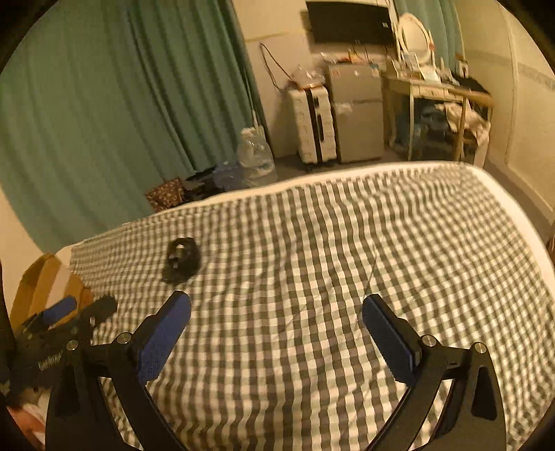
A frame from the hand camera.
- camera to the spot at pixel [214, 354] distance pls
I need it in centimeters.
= 21.4
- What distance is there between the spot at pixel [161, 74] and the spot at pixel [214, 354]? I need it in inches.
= 80.7
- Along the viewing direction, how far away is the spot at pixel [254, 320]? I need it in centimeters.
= 23.5
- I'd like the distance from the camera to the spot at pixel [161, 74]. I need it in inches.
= 49.5
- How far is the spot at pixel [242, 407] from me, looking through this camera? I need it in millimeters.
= 166
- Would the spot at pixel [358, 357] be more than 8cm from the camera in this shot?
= Yep
